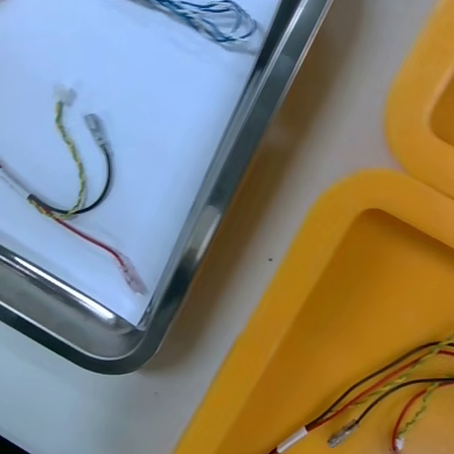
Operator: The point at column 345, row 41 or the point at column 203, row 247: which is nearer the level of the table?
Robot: The point at column 345, row 41.
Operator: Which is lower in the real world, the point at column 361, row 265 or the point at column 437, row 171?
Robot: The point at column 361, row 265.
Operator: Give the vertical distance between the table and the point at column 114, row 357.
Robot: About 3.1 centimeters.
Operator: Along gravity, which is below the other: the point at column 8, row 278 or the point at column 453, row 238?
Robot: The point at column 8, row 278.
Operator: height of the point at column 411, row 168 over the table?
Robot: About 6.8 centimeters.
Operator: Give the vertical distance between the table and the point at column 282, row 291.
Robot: About 6.9 centimeters.
